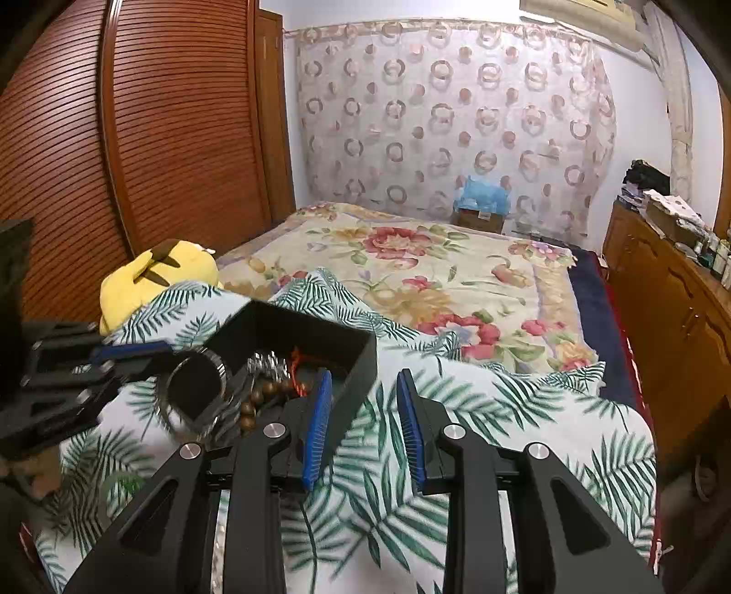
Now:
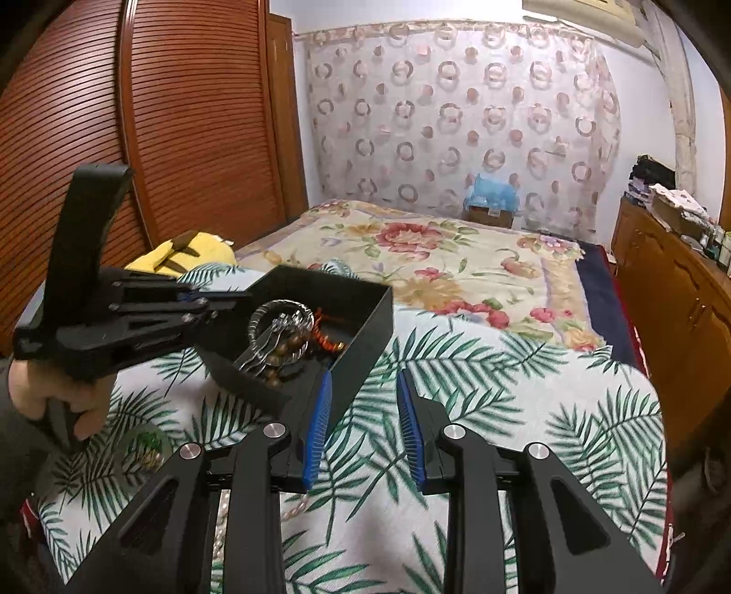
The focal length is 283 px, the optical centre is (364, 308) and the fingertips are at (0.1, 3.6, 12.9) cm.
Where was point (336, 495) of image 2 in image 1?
[318, 557]
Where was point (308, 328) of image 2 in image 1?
[284, 374]
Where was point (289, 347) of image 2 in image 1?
[264, 395]
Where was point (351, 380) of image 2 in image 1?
[335, 426]
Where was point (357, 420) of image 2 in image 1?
[339, 478]
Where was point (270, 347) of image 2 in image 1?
[244, 392]
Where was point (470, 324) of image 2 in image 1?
[460, 362]
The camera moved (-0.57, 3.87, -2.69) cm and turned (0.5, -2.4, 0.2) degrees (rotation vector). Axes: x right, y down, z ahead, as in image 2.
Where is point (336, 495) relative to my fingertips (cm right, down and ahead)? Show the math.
In image 1: (318, 557)
Lens distortion: too large to triangulate
Estimated depth ≈ 15.2 cm
Right of the camera ≈ -1.8 cm
Down from the camera ≈ 12.0 cm
From the fingertips = (right, down, depth) − fingertips = (-1.8, 12.0, 15.2) − (0.1, 3.6, 12.9) = (-1.9, 8.4, 2.3) cm
Is that point where the fingertips would close? no
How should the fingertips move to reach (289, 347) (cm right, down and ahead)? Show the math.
In image 1: (264, 395)
Lens distortion: too large to triangulate
Estimated depth ≈ 24.3 cm
Right of the camera ≈ -6.7 cm
Down from the camera ≈ 3.5 cm
From the fingertips = (right, down, depth) − fingertips = (-6.7, 3.5, 24.3) − (0.1, 3.6, 12.9) = (-6.8, -0.1, 11.4) cm
Is that point where the fingertips would close? no
